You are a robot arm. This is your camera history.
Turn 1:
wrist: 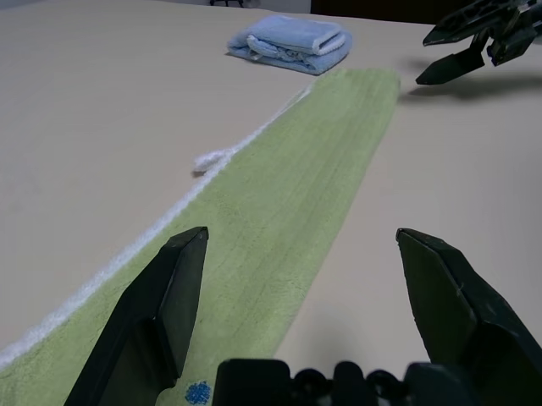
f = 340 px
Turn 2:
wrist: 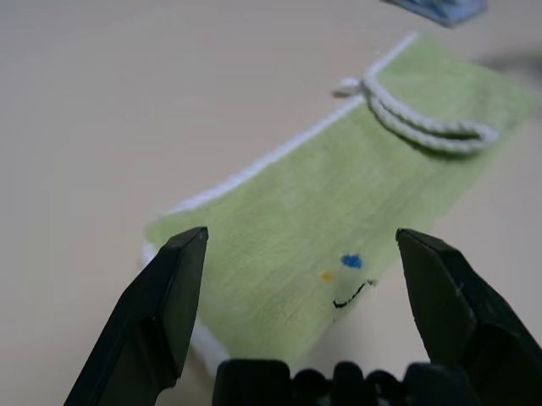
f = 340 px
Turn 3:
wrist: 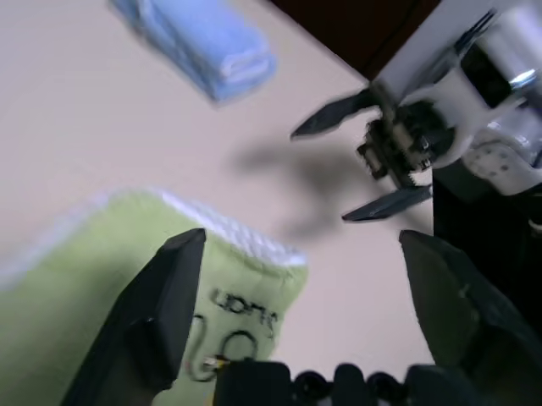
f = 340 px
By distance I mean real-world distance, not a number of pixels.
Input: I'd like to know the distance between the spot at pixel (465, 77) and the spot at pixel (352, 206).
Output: Roughly 227 millimeters.
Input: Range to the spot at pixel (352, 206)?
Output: Roughly 433 millimeters.
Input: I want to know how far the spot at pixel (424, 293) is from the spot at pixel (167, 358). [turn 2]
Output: Roughly 74 millimeters.
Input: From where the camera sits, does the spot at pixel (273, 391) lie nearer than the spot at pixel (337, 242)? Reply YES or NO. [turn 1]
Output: YES.
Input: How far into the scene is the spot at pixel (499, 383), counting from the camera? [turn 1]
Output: Roughly 71 millimeters.
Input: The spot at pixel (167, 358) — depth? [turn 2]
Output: Roughly 79 millimeters.
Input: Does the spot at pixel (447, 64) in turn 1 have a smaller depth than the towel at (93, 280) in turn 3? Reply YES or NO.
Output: NO.
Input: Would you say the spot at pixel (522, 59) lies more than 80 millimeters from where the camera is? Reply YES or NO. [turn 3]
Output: YES.
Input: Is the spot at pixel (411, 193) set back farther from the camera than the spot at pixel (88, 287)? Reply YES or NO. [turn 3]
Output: YES.
